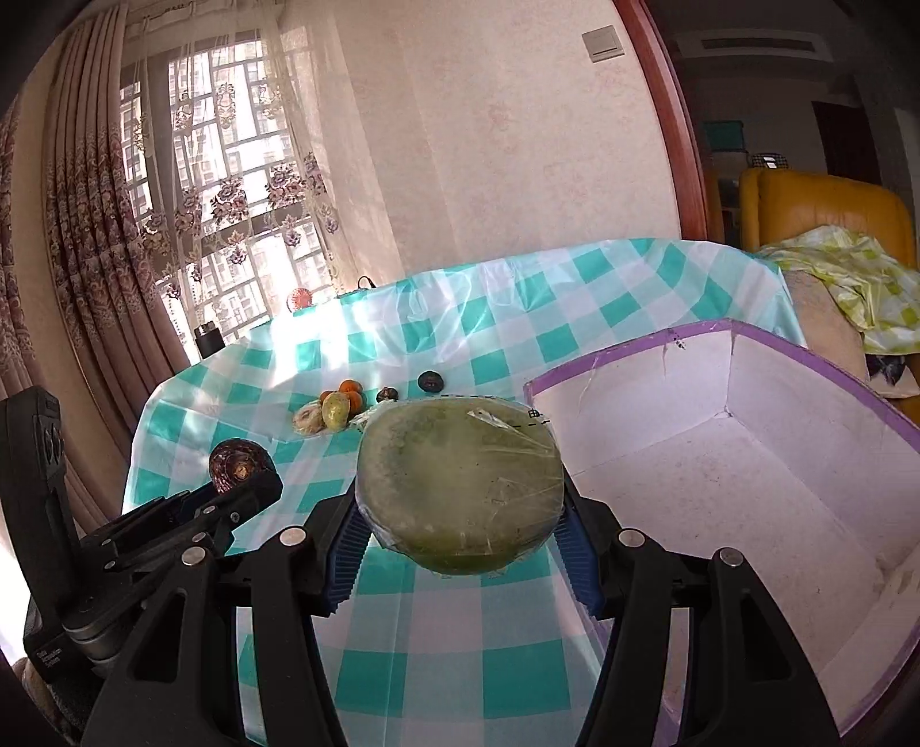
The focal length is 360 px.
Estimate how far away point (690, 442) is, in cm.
30.3
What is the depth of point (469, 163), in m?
0.950
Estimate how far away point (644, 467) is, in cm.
30.1
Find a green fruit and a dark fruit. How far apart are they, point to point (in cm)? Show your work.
Green fruit: pixel (337, 405), depth ≈ 51.0 cm
Dark fruit: pixel (234, 460), depth ≈ 16.3 cm
Gap across the image ≈ 6.3 cm
Depth gap = 51.0 − 16.3 = 34.7 cm
Straight-line distance = √(gap across the image² + depth gap²) = √(6.3² + 34.7²) = 35.3 cm
